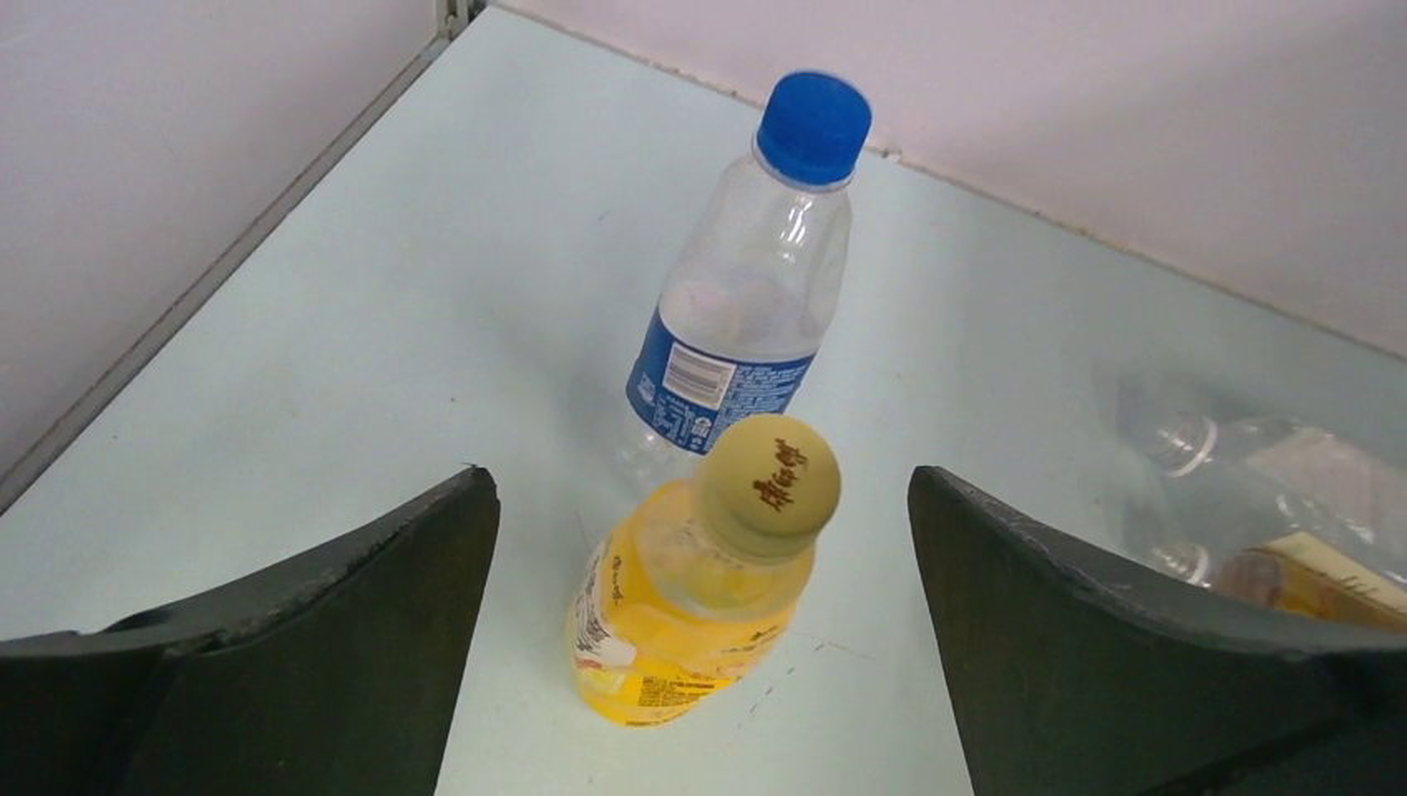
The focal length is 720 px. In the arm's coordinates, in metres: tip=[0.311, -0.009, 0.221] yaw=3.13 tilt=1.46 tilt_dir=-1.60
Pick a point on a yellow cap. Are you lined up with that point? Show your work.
Yellow cap: at (769, 471)
Where the gripper would land, going straight down: (686, 507)
Error right in the image: about 0.015 m
Error up in the image: about 0.002 m
Image right, in the arm's axes = (cos(yaw), sin(yaw)) = (cos(3.13), sin(3.13)) = (-1.000, 0.012)
Image up, in the arm's axes = (-sin(yaw), cos(yaw)) = (-0.012, -1.000)
Move = error right * image right + error up * image up = 0.015 * (-1.000, 0.012) + 0.002 * (-0.012, -1.000) = (-0.015, -0.002) m
Goal = tip + move = (0.311, -0.009) + (-0.015, -0.002) = (0.296, -0.011) m
Distance to move = sqrt((-0.015)^2 + (-0.002)^2) = 0.015 m
Lined up (within 0.02 m)? 0.015 < 0.02, so yes
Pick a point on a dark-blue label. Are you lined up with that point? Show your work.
Dark-blue label: at (696, 390)
Where the gripper would land, going straight down: (686, 507)
Error right in the image: about 0.019 m
Error up in the image: about 0.090 m
Image right, in the arm's axes = (cos(yaw), sin(yaw)) = (cos(3.13), sin(3.13)) = (-1.000, 0.012)
Image up, in the arm's axes = (-sin(yaw), cos(yaw)) = (-0.012, -1.000)
Move = error right * image right + error up * image up = 0.019 * (-1.000, 0.012) + 0.090 * (-0.012, -1.000) = (-0.020, -0.090) m
Goal = tip + move = (0.311, -0.009) + (-0.020, -0.090) = (0.291, -0.099) m
Distance to move = sqrt((-0.020)^2 + (-0.090)^2) = 0.092 m
Lined up (within 0.02 m)? 0.092 >= 0.02, so no
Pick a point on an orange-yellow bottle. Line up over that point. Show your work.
Orange-yellow bottle: at (701, 567)
Where the gripper would land, going straight down: (686, 507)
Error right in the image: about 0.007 m
Error up in the image: about -0.008 m
Image right, in the arm's axes = (cos(yaw), sin(yaw)) = (cos(3.13), sin(3.13)) = (-1.000, 0.012)
Image up, in the arm's axes = (-sin(yaw), cos(yaw)) = (-0.012, -1.000)
Move = error right * image right + error up * image up = 0.007 * (-1.000, 0.012) + (-0.008) * (-0.012, -1.000) = (-0.007, 0.008) m
Goal = tip + move = (0.311, -0.009) + (-0.007, 0.008) = (0.304, -0.001) m
Distance to move = sqrt((-0.007)^2 + 0.008^2) = 0.011 m
Lined up already (within 0.02 m)? 0.011 < 0.02, so yes
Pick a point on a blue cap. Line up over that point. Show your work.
Blue cap: at (813, 131)
Where the gripper would land, going straight down: (686, 507)
Error right in the image: about 0.028 m
Error up in the image: about 0.099 m
Image right, in the arm's axes = (cos(yaw), sin(yaw)) = (cos(3.13), sin(3.13)) = (-1.000, 0.012)
Image up, in the arm's axes = (-sin(yaw), cos(yaw)) = (-0.012, -1.000)
Move = error right * image right + error up * image up = 0.028 * (-1.000, 0.012) + 0.099 * (-0.012, -1.000) = (-0.029, -0.099) m
Goal = tip + move = (0.311, -0.009) + (-0.029, -0.099) = (0.282, -0.108) m
Distance to move = sqrt((-0.029)^2 + (-0.099)^2) = 0.103 m
Lined up already (within 0.02 m)? 0.103 >= 0.02, so no
